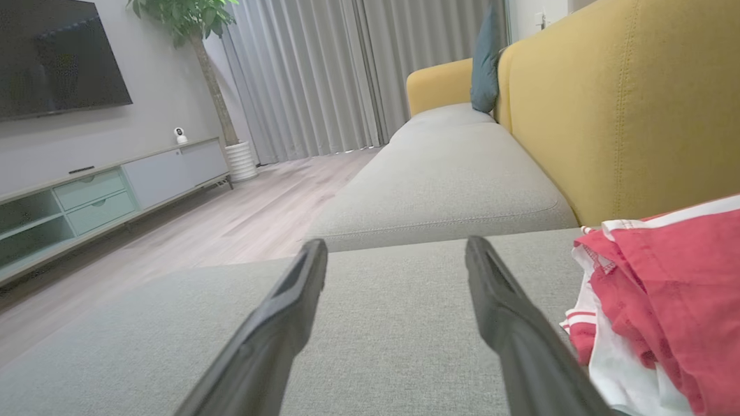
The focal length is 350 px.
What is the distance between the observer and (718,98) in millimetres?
423

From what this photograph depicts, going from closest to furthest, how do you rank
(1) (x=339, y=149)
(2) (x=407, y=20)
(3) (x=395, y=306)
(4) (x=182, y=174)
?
(3) (x=395, y=306), (4) (x=182, y=174), (2) (x=407, y=20), (1) (x=339, y=149)

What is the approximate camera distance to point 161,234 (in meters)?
2.316

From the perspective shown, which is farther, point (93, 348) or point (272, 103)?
point (272, 103)

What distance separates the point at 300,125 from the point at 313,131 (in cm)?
16.4

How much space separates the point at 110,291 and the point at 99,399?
5.273 ft

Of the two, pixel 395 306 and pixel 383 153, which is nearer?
pixel 395 306

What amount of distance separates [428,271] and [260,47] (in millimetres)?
4155

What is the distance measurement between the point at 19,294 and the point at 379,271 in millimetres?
2326

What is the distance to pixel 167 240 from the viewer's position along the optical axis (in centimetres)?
216.0

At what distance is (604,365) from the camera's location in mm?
208

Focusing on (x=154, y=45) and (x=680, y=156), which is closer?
(x=680, y=156)

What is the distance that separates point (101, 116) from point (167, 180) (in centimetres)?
64.1

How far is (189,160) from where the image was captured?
9.273ft

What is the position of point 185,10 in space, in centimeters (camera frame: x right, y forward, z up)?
(-157.6, 306.1, 169.7)

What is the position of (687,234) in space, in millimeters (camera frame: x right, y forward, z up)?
(217, 216, -18)

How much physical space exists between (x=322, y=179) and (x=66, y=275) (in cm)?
169.9

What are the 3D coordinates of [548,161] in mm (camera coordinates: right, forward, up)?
(441, 829, 115)

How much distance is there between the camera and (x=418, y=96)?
2.893 meters

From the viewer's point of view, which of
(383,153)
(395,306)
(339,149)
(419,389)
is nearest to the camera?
(419,389)

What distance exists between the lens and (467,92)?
2.678 metres

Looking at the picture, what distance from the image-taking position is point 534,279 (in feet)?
1.074

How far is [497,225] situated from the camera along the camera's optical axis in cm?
61.7
